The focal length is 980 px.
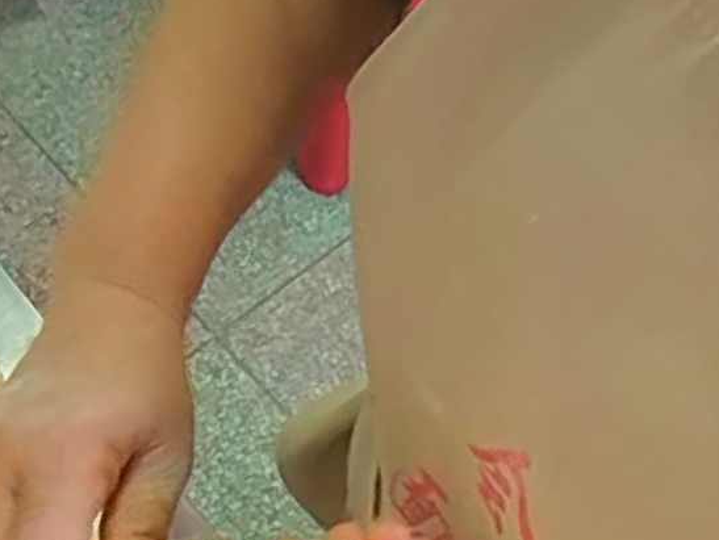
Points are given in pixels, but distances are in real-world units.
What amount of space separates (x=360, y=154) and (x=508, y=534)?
12.2 cm

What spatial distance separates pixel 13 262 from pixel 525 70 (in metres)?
1.333

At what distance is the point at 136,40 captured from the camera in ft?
5.559

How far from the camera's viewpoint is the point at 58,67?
165.9cm

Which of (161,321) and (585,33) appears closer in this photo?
(585,33)

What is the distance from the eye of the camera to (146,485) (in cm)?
31.7

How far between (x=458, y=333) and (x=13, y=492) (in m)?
0.146

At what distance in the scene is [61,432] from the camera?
29.7 cm

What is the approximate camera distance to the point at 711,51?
0.675 feet

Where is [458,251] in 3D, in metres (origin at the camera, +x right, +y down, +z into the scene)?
(0.026, -0.005, 0.267)

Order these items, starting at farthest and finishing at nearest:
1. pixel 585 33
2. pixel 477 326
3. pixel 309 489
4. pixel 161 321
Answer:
pixel 309 489
pixel 161 321
pixel 477 326
pixel 585 33

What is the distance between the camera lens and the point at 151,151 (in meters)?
0.365

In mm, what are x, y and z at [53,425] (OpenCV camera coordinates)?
(-96, 49, 299)

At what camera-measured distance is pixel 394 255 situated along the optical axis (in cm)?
29.8

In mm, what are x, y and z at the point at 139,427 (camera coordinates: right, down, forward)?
(-71, 51, 311)

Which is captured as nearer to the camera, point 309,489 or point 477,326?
point 477,326

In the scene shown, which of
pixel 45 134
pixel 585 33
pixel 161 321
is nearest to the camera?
pixel 585 33

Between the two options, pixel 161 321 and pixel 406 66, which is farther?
pixel 161 321

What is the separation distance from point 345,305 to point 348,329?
1.52 inches

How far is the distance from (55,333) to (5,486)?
6.1 centimetres

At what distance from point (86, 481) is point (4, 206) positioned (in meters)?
1.310

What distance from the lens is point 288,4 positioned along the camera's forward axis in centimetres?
36.8

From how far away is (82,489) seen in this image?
29.2cm
